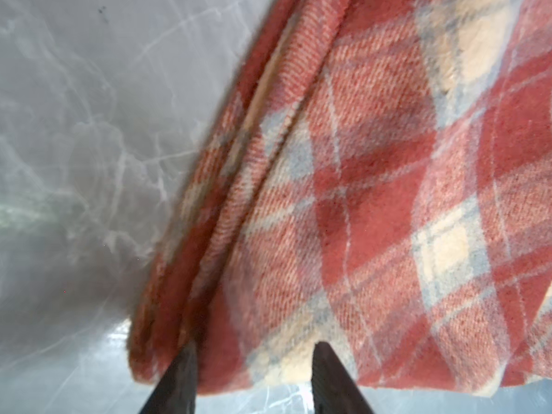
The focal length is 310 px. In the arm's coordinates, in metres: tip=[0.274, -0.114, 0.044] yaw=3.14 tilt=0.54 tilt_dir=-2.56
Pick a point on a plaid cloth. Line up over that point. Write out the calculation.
Plaid cloth: pixel (432, 210)
Going straight down, the gripper lands at: (222, 316)
Gap right in the picture: about 0.098 m
Gap up in the picture: about 0.029 m
Picture right, in the arm's axes = (cos(yaw), sin(yaw)) = (cos(3.14), sin(3.14)) = (-1.000, 0.002)
Picture up, in the arm's axes = (-sin(yaw), cos(yaw)) = (-0.002, -1.000)
Move = gap right * picture right + gap up * picture up = 0.098 * (-1.000, 0.002) + 0.029 * (-0.002, -1.000) = (-0.098, -0.029) m
New position = tip + move = (0.274, -0.114) + (-0.098, -0.029) = (0.176, -0.143) m
Length of the move = sqrt((-0.098)^2 + (-0.029)^2) = 0.102 m
Lined up to begin with (within 0.02 m)? 0.102 >= 0.02, so no
